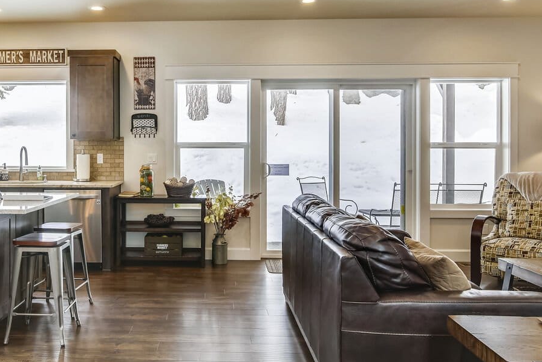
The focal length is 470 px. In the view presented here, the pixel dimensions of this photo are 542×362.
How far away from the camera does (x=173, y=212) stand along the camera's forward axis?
5.41 m

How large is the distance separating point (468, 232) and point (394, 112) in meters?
1.57

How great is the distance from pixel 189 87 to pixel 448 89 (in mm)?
2984

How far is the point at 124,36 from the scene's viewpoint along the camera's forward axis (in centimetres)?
527

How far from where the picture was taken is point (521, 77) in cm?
579

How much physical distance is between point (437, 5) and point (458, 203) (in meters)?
2.23

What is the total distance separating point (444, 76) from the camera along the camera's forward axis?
18.6ft

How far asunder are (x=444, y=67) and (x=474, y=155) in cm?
107

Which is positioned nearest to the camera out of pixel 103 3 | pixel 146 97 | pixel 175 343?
pixel 175 343

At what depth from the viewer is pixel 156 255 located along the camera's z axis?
16.9ft

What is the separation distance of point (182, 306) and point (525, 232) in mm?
3201

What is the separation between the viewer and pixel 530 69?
580 cm

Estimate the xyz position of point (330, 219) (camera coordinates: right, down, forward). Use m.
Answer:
(0.31, 0.21, 2.75)

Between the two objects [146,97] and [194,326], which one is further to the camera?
[146,97]

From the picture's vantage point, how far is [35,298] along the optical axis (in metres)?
3.70

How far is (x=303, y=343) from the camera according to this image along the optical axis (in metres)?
3.23

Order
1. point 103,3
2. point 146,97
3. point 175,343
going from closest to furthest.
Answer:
point 175,343 → point 103,3 → point 146,97

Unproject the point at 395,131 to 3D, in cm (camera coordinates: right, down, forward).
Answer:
(141, -60, 589)

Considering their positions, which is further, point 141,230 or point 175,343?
point 141,230

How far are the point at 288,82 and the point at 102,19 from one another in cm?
228

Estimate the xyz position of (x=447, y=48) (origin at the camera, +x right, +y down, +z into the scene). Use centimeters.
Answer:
(193, -151, 568)

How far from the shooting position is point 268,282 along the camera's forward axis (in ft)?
15.4

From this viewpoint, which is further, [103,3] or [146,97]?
[146,97]
